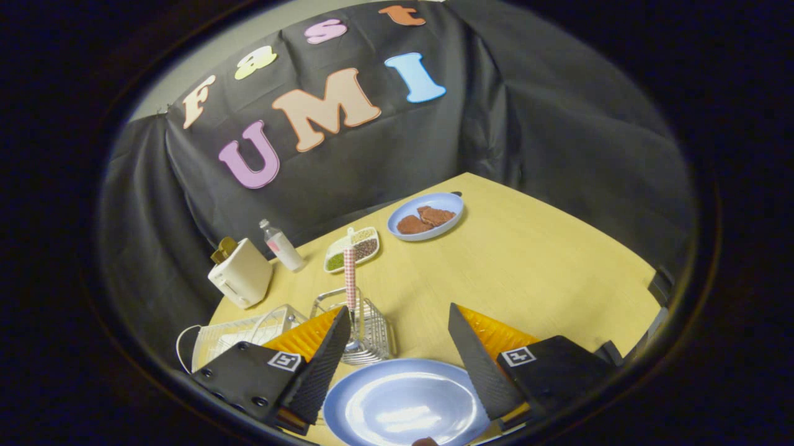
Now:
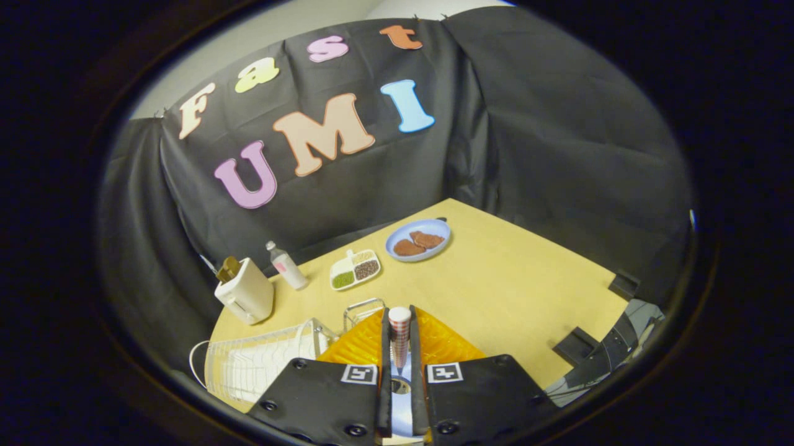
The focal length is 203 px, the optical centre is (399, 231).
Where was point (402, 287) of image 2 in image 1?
[399, 270]
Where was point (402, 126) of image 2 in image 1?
[410, 97]
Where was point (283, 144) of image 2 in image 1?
[283, 121]
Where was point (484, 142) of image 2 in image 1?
[503, 113]
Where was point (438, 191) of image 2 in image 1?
[454, 164]
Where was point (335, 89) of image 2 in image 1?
[335, 65]
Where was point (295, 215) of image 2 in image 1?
[299, 194]
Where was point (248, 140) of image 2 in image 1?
[249, 121]
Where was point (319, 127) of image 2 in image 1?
[319, 102]
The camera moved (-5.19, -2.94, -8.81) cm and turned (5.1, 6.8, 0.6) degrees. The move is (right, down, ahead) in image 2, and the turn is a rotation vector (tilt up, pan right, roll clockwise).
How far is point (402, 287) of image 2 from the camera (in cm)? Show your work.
Same point in image 1: (399, 270)
Lens distortion: too large to triangulate
Depth ≈ 47.9 cm
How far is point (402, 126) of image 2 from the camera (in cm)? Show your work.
Same point in image 1: (410, 97)
Lens distortion: too large to triangulate
Depth ≈ 77.4 cm
